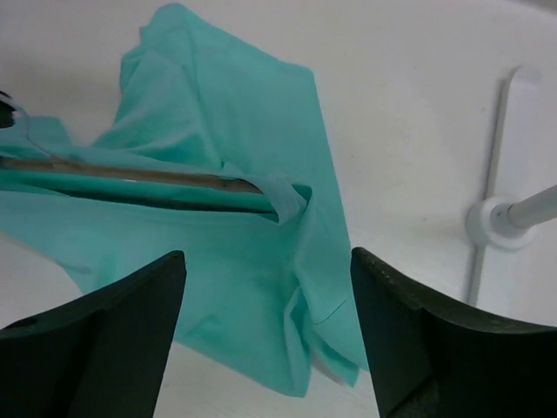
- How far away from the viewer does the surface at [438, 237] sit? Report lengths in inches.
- 14.2 inches.
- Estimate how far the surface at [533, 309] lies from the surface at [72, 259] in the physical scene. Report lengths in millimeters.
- 454 millimeters.
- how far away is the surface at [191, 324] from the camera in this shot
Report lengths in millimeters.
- 329 millimeters.
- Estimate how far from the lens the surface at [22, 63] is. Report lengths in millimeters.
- 435 millimeters.
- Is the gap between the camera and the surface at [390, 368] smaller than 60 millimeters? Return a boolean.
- False
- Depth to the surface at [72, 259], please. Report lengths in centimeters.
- 32.9 centimeters.
